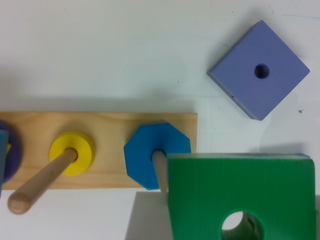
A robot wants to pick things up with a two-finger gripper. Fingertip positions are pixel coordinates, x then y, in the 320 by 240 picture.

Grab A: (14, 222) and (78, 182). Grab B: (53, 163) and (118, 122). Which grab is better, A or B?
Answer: A

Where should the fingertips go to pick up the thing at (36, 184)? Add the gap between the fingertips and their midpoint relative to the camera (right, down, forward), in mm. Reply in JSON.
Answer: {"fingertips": [[4, 178], [44, 217]], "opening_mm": 35, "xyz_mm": [-87, 51, 199]}

